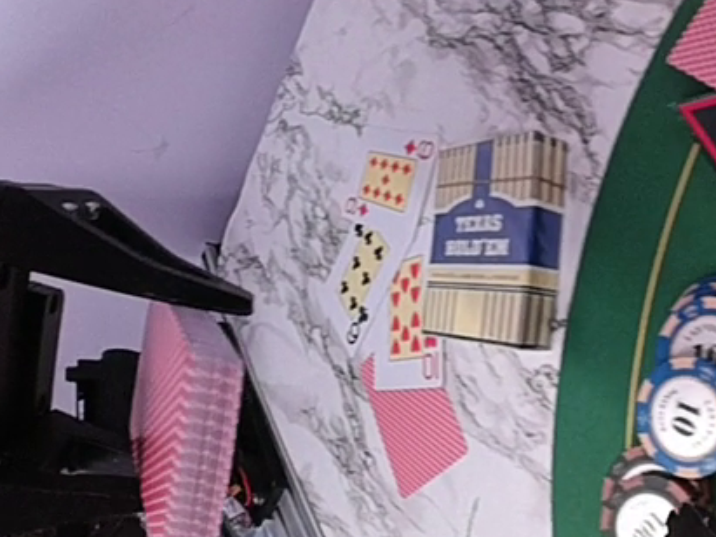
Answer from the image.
From this vantage point, how far off is the point at [476, 536]? Round it.
Answer:
26 centimetres
Tell me how far into the scene the point at [711, 473] sits, measured from the camera. Round it.
Answer:
17 centimetres
Please report the distance between the lens and the point at [575, 326]. Round it.
Answer:
23 centimetres
When you look at this photo, can you tell me which of the two, the point at [366, 485] or the point at [239, 464], is positioned farther away from the camera that took it?
Answer:
the point at [239, 464]
Length of the straight line joining the point at [711, 473] and the point at [476, 536]? Round it.
Answer:
13 centimetres
